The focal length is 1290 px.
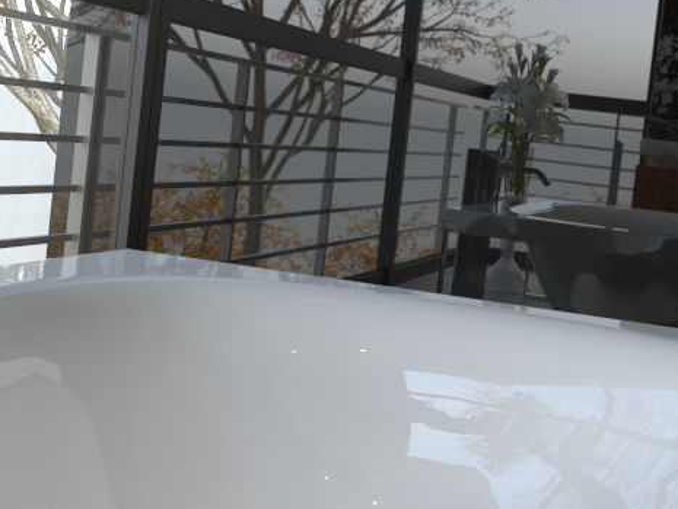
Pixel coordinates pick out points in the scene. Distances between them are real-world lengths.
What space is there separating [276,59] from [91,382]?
1813 millimetres

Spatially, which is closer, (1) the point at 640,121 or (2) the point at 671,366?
(2) the point at 671,366

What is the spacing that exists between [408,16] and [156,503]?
6.05ft

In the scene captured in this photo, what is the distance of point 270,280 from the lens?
208cm

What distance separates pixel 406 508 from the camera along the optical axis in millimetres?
1912

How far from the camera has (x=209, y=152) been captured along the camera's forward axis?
353 centimetres

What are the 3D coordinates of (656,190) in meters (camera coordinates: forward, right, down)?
(3.16, 0.79, -0.16)

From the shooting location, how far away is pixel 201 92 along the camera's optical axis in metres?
3.52

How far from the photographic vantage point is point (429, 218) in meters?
3.35

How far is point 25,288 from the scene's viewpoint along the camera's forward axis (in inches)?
69.6

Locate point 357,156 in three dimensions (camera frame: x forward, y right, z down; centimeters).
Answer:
(340, 5, -26)

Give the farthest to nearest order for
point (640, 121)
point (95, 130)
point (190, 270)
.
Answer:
point (95, 130) > point (640, 121) > point (190, 270)

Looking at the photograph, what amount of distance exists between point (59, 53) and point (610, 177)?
55.7ft

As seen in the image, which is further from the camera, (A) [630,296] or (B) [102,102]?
(B) [102,102]

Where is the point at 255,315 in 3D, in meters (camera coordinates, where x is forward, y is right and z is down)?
(1.99, -0.13, 0.09)

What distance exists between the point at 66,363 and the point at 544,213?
1756 millimetres

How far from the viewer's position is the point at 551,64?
3.22 m

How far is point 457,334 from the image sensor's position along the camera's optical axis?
77.4 inches

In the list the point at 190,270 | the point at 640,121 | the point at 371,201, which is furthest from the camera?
the point at 371,201

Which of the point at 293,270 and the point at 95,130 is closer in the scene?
the point at 293,270

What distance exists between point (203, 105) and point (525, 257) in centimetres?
97

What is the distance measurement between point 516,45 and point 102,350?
1.75 meters

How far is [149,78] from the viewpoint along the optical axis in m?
3.54
